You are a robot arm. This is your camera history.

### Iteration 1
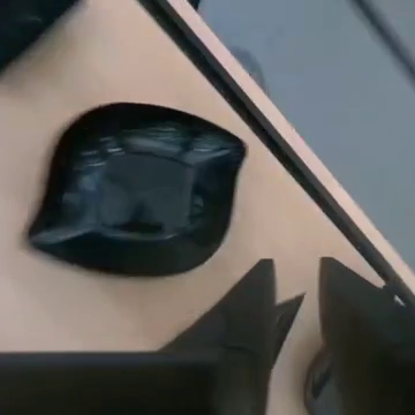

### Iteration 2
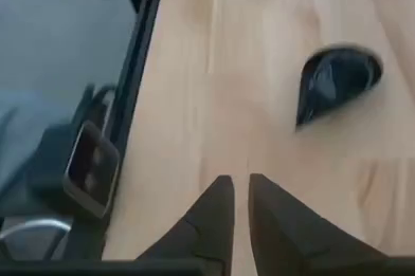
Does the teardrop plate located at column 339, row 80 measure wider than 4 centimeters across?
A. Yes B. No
A
